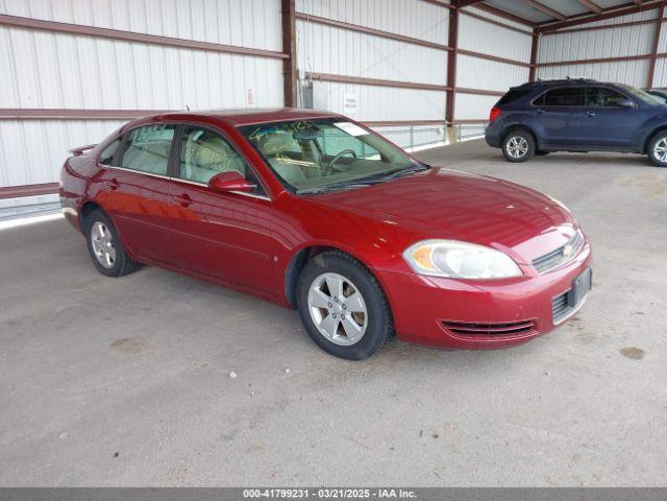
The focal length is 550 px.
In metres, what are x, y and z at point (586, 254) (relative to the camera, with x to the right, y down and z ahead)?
(1.54, 0.02, 3.38)

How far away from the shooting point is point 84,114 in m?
8.52

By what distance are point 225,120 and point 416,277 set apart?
1.89 meters

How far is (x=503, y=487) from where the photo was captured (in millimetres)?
2229

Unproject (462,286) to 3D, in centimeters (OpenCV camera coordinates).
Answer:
(66, 18, 282)

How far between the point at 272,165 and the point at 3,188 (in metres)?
6.02

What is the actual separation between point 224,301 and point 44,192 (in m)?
5.37

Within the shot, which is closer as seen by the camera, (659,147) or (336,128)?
(336,128)

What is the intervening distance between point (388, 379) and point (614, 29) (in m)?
24.4

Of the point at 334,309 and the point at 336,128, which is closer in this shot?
the point at 334,309

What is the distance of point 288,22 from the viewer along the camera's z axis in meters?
11.6

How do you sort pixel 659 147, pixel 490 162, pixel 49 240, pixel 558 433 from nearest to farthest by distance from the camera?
1. pixel 558 433
2. pixel 49 240
3. pixel 659 147
4. pixel 490 162

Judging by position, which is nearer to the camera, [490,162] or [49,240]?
[49,240]

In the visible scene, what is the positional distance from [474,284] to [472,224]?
1.31 feet

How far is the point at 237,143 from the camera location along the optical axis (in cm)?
369

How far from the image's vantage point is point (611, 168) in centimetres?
1084

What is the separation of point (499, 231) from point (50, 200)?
7.36m

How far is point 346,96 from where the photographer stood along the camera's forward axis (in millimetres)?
13477

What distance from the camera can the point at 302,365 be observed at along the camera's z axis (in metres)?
3.27

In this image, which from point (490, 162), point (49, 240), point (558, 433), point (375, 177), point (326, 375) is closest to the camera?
point (558, 433)

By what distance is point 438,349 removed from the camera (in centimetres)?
312

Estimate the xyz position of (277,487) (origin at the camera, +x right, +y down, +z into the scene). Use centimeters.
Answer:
(-23, 97, 227)

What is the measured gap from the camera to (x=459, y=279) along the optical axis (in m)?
2.83
